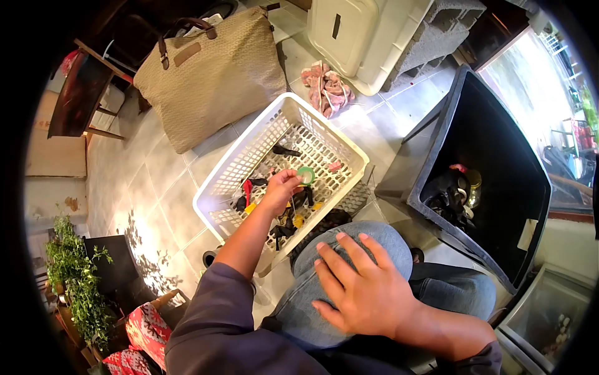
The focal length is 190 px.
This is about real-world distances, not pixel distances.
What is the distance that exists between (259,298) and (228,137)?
720 millimetres

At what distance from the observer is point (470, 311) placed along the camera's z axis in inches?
8.72

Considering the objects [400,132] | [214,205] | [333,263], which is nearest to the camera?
[333,263]

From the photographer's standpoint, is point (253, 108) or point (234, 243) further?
point (253, 108)

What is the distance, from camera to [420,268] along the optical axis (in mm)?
500

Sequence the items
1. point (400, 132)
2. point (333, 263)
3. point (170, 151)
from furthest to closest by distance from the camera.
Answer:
point (170, 151) > point (400, 132) > point (333, 263)

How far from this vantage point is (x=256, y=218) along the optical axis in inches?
17.28

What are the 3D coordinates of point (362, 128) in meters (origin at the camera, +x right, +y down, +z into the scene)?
(0.176, -0.264, 0.688)

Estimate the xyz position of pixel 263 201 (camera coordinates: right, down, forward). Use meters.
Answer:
(-0.135, 0.011, 0.473)

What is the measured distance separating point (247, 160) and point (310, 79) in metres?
0.402

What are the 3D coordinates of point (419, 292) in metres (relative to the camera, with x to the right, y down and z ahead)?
(0.217, 0.202, 0.327)

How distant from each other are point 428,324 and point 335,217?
1.716 ft

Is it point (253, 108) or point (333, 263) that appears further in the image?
point (253, 108)

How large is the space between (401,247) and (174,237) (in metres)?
1.033

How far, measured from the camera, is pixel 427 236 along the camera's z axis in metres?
0.669

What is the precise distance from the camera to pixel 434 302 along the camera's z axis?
28.5 cm

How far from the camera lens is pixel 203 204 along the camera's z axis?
22.24 inches

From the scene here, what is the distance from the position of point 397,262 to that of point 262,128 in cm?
51.1

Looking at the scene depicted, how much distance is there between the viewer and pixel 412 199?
0.851ft

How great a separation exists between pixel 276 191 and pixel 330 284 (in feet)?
1.037

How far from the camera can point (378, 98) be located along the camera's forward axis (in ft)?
2.255

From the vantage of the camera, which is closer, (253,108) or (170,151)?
(253,108)

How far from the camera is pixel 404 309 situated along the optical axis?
19.5 cm
